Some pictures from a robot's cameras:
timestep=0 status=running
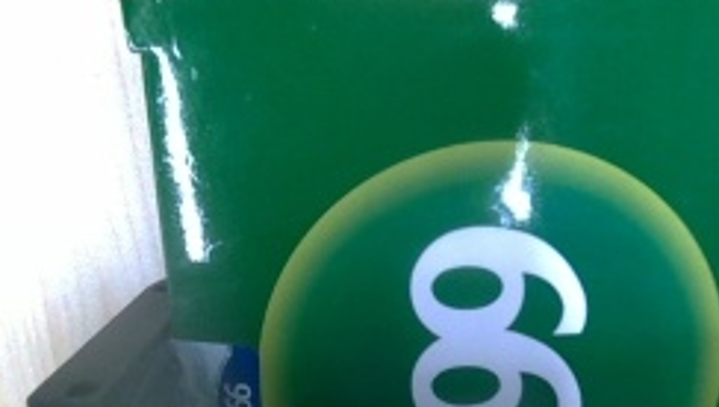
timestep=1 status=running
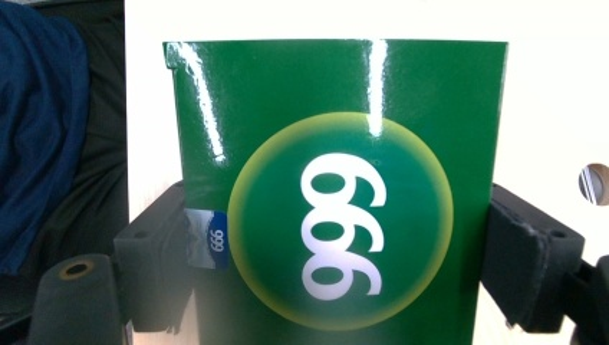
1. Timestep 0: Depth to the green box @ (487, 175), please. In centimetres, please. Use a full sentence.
The camera is separated from the green box @ (487, 175) by 7.0 cm.
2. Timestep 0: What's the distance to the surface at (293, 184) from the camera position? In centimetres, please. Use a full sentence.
The distance from the camera to the surface at (293, 184) is 7.4 cm.
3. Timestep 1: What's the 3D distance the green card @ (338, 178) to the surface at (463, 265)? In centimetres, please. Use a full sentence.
The straight-line distance between the green card @ (338, 178) and the surface at (463, 265) is 4.0 cm.
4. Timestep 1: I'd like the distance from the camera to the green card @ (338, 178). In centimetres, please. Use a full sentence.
The photo places the green card @ (338, 178) at a depth of 7.4 cm.
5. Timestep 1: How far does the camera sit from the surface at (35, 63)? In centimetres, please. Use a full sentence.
The camera is separated from the surface at (35, 63) by 36.3 cm.
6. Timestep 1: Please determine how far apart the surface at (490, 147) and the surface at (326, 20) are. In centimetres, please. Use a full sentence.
In the real scene, the surface at (490, 147) and the surface at (326, 20) are separated by 32.0 cm, point to point.
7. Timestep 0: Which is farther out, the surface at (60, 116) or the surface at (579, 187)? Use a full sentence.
For the surface at (60, 116) versus the surface at (579, 187), the deeper object is the surface at (60, 116).
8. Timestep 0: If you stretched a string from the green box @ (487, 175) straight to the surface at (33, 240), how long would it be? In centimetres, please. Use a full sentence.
A straight line from the green box @ (487, 175) to the surface at (33, 240) would be 14.4 cm long.
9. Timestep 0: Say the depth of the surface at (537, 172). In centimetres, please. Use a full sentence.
The distance between the camera and the surface at (537, 172) comes out to 7.0 cm.
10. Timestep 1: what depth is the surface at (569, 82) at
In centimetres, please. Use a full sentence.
Along the camera's viewing axis, the surface at (569, 82) is 36.5 cm out.
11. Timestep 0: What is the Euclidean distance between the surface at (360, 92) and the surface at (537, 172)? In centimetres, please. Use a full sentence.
As the crow flies, the surface at (360, 92) to the surface at (537, 172) is 2.1 cm.
